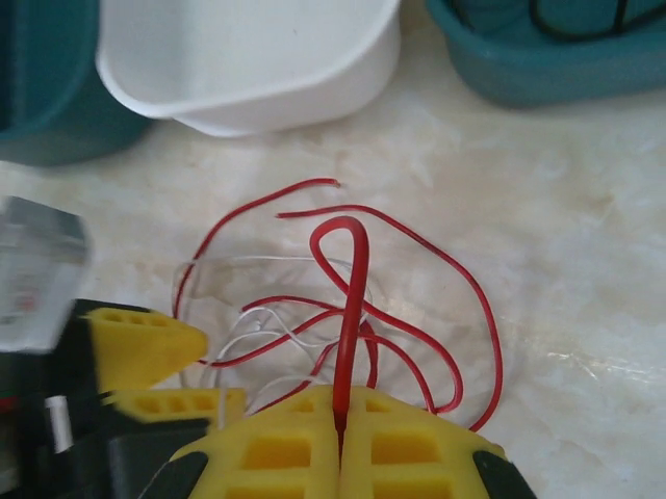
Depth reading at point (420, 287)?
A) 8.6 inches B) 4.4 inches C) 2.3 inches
A
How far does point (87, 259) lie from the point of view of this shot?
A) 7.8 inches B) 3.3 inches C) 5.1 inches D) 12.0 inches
C
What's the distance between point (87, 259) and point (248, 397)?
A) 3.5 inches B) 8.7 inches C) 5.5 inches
C
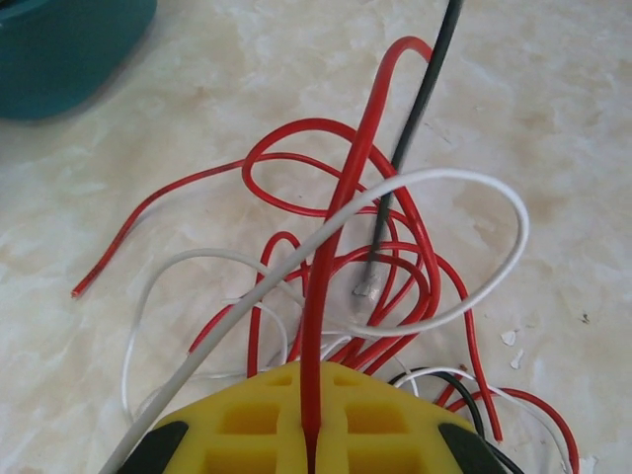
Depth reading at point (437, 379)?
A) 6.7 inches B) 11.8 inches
A
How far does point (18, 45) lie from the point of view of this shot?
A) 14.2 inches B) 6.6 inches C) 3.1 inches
B
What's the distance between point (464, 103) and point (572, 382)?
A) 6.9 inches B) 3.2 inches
A
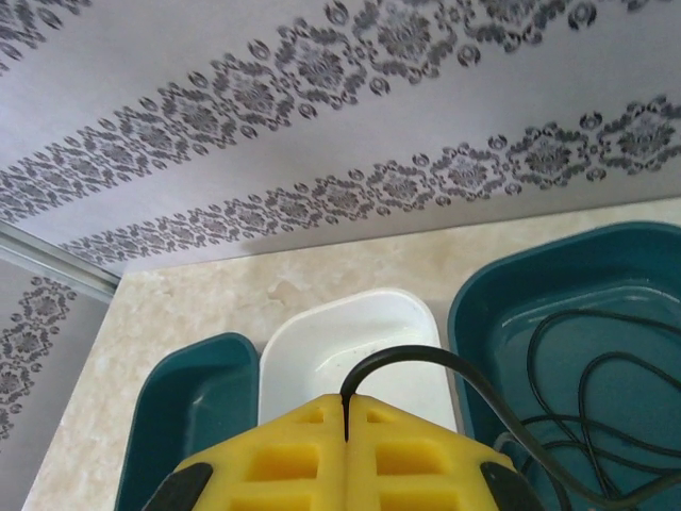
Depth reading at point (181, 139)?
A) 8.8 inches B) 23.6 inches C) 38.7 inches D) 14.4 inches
D
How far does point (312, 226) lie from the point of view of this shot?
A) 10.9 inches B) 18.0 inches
B
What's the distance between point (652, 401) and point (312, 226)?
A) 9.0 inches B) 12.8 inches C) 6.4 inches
B
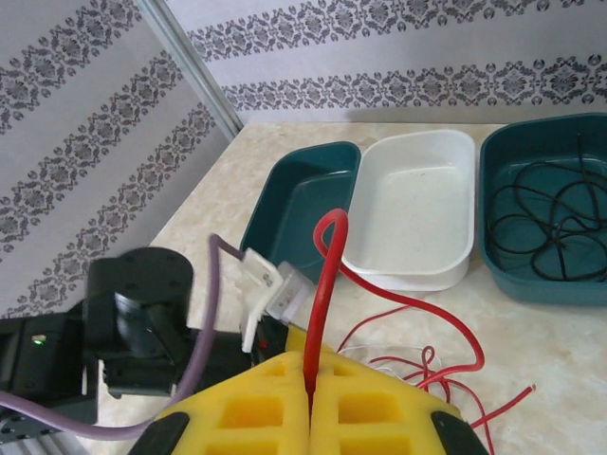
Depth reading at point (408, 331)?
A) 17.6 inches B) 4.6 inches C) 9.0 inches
A
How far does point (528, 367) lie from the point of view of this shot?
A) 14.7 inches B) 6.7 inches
A
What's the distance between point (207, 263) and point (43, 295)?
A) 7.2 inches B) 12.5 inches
B
